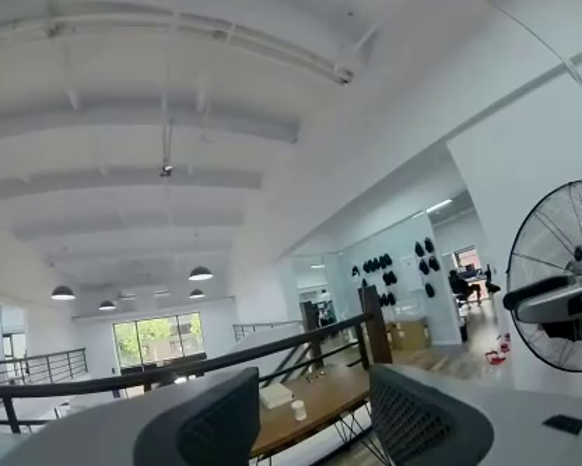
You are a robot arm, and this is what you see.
Operator: For this image, determine the depth of the point at <276, 393>.
Robot: About 0.99 meters from the camera.
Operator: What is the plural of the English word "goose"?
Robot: Geese
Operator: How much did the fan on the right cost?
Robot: The photo can't show its price.
Operator: From this vantage point, how far off is point <442, 370>?
Robot: Looks like 1.90 meters.
Operator: Of the two, point <344, 403> and point <350, 305>, which is closest to the camera?
Robot: I'd say point <344, 403>.
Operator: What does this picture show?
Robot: It shows a bright, white-walled indoor space with a high ceiling, hanging lamps, dark railings, a wooden table and a large fan on the right.
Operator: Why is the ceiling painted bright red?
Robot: It isn't red; the ceiling is white.
